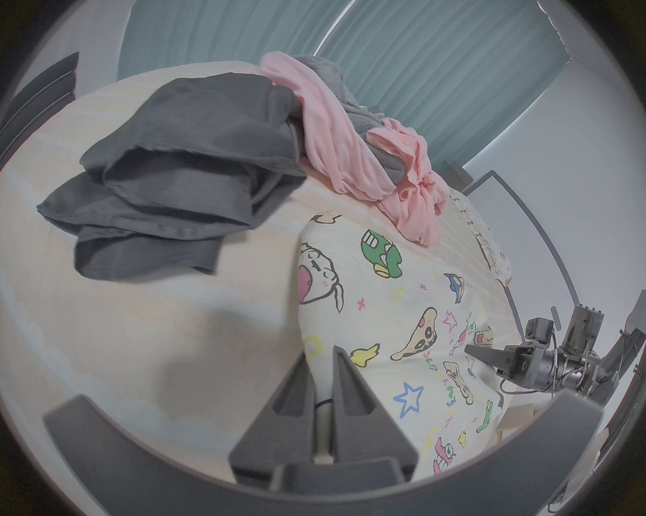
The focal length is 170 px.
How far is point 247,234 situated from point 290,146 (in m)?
0.071

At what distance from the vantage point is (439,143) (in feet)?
4.043

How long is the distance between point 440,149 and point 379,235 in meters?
1.874

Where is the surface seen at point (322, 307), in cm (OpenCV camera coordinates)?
(0.0, 2.5, 8.6)

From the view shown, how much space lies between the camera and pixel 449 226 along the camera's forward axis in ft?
1.706

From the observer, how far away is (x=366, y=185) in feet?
0.697

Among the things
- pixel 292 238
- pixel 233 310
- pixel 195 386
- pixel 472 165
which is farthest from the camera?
pixel 472 165

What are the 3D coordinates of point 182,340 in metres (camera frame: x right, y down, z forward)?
(-0.074, 0.044, 0.072)

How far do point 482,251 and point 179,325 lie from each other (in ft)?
3.886

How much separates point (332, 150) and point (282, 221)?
110 millimetres

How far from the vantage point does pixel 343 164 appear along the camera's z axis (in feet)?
0.656

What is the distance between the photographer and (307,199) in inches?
7.39

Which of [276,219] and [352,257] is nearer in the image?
[352,257]

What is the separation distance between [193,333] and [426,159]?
0.349m

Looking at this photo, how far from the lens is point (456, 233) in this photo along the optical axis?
0.544 m

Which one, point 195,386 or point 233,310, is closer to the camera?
point 195,386

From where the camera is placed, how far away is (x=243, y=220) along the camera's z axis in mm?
99

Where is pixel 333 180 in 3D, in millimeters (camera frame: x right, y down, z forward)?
(14, -98, 209)

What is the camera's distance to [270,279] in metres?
0.120

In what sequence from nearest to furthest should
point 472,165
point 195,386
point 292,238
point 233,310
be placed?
point 195,386, point 233,310, point 292,238, point 472,165

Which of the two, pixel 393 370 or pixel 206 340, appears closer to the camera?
pixel 206 340

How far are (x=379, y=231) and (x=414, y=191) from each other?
0.096m

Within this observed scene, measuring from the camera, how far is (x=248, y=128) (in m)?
0.085
